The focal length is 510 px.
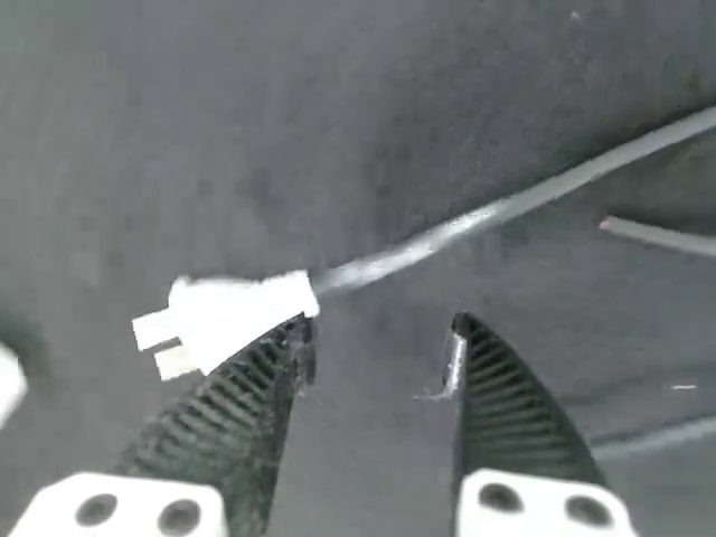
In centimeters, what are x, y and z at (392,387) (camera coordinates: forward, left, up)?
(17.7, -1.4, -4.4)

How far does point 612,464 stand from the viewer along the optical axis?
0.184 metres

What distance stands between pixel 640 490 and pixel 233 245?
17.4 cm

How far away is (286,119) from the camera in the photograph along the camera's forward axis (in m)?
0.127

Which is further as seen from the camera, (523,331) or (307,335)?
(523,331)

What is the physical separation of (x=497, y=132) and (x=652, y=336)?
88mm

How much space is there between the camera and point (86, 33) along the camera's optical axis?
0.385 ft

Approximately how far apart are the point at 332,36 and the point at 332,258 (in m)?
0.060

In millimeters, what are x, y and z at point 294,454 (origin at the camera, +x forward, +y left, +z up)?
(198, 22, -75)

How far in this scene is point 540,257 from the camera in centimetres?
14.7

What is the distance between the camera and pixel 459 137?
129 mm

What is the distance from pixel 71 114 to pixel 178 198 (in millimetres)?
32

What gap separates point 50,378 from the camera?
17.8 cm

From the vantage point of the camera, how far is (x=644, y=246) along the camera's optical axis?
0.145m

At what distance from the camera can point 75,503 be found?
74 millimetres

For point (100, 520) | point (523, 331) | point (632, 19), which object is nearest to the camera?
point (100, 520)

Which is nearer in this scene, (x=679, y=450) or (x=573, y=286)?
(x=573, y=286)

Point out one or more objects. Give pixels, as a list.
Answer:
- grey cord (229, 314)
